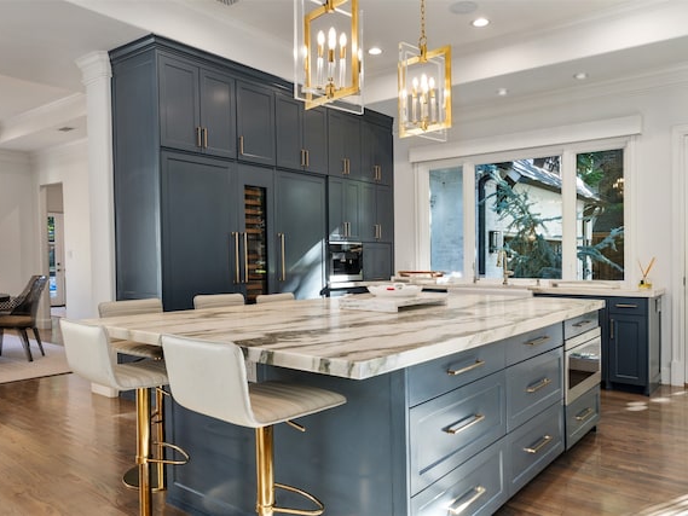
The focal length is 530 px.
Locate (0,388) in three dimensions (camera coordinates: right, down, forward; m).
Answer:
(-3.07, 1.17, 4.82)

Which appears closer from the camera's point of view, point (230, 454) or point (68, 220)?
point (230, 454)

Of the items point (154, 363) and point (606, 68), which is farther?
point (606, 68)

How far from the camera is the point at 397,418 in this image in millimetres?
1622

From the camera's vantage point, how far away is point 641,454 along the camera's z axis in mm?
2943

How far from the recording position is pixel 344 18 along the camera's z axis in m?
2.53

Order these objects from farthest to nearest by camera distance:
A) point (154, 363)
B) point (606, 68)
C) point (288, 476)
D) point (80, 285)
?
point (80, 285)
point (606, 68)
point (154, 363)
point (288, 476)

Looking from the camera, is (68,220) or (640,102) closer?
(640,102)

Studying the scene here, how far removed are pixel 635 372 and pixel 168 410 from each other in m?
3.65

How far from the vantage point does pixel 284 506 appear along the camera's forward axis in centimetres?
196

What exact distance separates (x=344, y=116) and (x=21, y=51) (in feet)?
9.54

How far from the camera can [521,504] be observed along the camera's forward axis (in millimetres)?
2376

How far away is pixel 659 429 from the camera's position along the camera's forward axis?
337 cm

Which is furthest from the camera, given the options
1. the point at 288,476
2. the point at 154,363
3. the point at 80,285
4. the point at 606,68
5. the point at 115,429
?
the point at 80,285

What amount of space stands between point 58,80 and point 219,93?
64.9 inches

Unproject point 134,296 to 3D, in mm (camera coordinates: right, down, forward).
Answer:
(-1645, 305, 4214)

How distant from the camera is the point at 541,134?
5222mm

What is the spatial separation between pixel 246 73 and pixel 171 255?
1733 mm

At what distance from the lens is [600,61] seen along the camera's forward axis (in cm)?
430

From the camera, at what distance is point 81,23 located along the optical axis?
12.2 feet

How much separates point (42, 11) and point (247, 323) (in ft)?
9.10

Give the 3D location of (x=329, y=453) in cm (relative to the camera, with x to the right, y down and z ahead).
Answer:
(-5, 67, 180)

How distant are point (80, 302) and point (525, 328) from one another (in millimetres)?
7305
